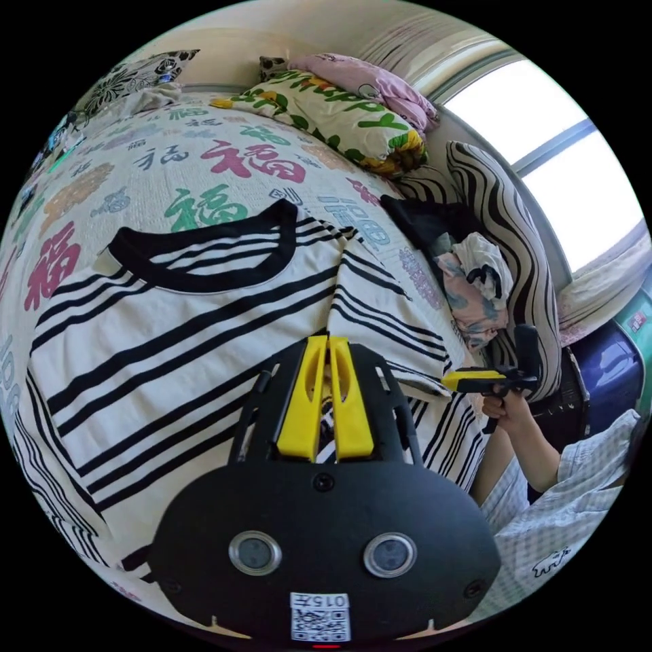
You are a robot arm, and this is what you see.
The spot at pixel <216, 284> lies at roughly 15.5 centimetres from the camera.
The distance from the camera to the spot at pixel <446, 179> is 56.5 centimetres.
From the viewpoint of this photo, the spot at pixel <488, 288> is 37.6 centimetres away.
